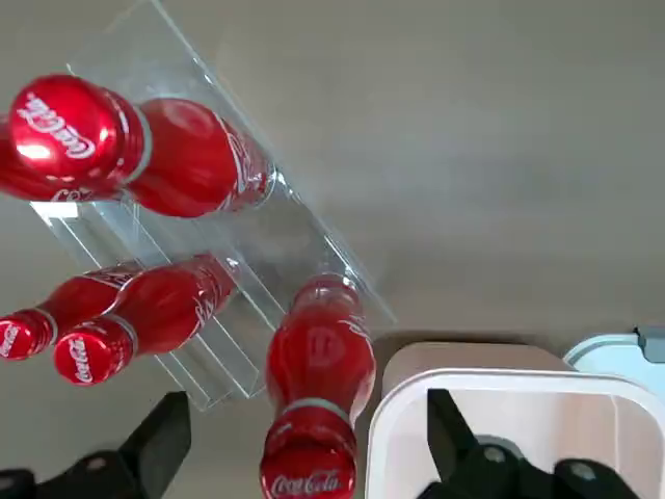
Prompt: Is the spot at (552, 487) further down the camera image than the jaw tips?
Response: yes

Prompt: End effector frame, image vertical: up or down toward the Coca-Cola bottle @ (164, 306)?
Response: up

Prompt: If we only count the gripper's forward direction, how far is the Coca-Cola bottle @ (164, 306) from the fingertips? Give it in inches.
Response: 3

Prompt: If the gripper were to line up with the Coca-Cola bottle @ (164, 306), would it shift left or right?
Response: left

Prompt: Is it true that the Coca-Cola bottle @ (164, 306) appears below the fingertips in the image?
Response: no

